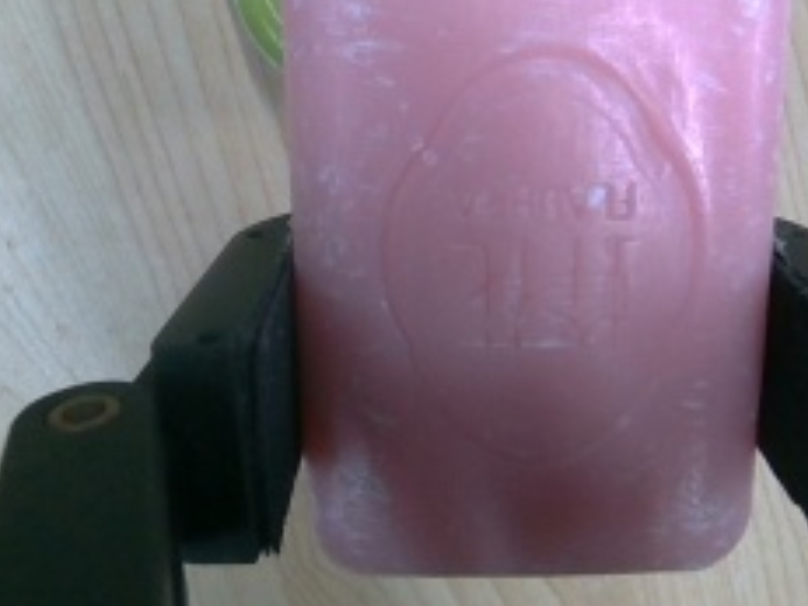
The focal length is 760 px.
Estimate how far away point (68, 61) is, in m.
0.159
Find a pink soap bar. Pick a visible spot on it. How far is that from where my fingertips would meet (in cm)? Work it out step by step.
Where the fingertips would meet: at (538, 289), depth ≈ 11.2 cm
Pink soap bar: at (533, 22), depth ≈ 6.6 cm
Ahead = object depth - fingertip depth = 6.6 - 11.2 = -4.6 cm
Right of the fingertips ≈ -0.4 cm
Down from the fingertips ≈ -2.6 cm
Distance = sqrt(ahead^2 + right^2 + down^2) = sqrt((-4.6)^2 + (-0.4)^2 + (-2.6)^2) = 5.3 cm
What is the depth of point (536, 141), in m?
0.068
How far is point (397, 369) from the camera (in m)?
0.073
